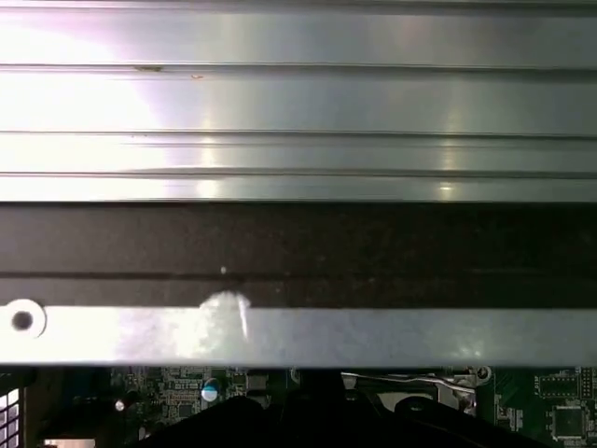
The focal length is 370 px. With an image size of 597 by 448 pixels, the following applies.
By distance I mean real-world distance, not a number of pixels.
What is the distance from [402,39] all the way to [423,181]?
0.077 meters

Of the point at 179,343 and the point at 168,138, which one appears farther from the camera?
the point at 168,138

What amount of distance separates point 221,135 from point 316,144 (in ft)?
0.171

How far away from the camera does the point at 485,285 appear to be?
47mm

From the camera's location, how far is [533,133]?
19.6 centimetres

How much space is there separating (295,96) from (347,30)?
0.045 metres

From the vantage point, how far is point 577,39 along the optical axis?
0.194 metres

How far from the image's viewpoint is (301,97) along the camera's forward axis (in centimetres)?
19.8

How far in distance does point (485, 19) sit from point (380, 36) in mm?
57

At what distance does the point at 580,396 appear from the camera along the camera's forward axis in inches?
7.49

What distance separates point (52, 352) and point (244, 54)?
0.189 m

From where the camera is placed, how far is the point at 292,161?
201mm

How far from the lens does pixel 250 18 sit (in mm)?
196

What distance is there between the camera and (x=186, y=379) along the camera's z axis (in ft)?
0.621

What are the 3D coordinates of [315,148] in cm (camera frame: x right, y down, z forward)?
(0.9, -4.4, 20.0)

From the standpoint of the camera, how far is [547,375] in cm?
19.0

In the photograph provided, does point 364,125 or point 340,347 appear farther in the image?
point 364,125

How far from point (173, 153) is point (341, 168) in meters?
0.092

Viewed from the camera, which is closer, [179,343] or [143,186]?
[179,343]

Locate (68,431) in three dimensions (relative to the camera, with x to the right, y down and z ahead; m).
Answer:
(-0.103, 0.091, 0.164)

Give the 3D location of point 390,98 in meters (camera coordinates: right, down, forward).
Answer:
(0.049, -0.070, 0.197)
